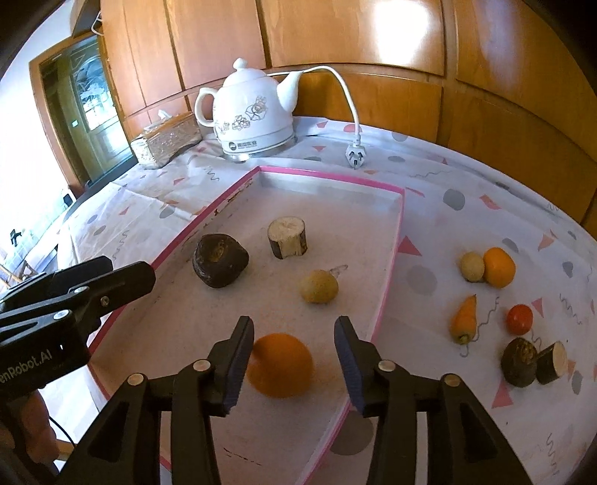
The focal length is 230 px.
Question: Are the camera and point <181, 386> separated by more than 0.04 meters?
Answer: Yes.

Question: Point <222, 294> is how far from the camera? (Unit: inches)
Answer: About 7 inches from the camera.

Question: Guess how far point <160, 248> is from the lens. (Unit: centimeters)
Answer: I'd say 24 centimeters.

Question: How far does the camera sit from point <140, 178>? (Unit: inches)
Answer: 18 inches, roughly.

